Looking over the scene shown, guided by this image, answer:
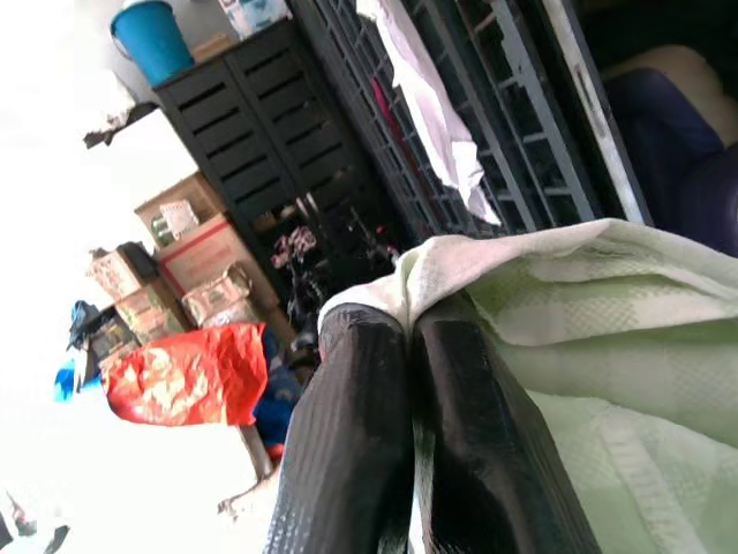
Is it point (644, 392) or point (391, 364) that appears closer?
point (391, 364)

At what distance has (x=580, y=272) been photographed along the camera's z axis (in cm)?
9.9

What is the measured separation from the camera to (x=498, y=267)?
9.8cm

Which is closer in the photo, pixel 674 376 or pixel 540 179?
pixel 674 376

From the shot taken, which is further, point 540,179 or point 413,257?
point 540,179

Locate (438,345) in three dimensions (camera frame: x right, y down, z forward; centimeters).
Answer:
(1.1, 1.1, 7.2)

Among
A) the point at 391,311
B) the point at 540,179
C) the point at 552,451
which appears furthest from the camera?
the point at 540,179

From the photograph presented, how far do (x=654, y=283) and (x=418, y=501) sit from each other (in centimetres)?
6.9

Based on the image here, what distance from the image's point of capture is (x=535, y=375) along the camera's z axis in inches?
3.94

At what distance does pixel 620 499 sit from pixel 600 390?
0.022m

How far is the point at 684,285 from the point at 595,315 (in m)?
0.019

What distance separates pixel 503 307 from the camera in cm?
10.3

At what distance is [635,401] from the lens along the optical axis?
0.097m

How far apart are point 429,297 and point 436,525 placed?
3.6 cm

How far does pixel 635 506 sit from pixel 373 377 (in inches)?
2.30

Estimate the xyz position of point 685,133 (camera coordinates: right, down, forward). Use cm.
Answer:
(65.6, -29.3, 96.6)

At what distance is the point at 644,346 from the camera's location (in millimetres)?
101

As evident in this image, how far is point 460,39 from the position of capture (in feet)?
2.962

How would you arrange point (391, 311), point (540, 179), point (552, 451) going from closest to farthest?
1. point (552, 451)
2. point (391, 311)
3. point (540, 179)

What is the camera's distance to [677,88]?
0.947 m

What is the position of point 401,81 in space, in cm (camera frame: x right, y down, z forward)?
(6.8, -42.2, 101.9)

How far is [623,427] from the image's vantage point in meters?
0.092
